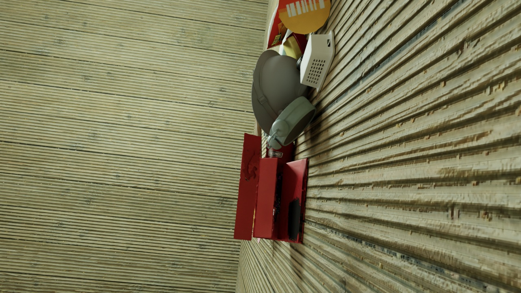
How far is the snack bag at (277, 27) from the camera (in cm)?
106.1
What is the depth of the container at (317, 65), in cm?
85.8
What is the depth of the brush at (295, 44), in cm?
109.3
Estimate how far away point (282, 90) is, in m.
0.942
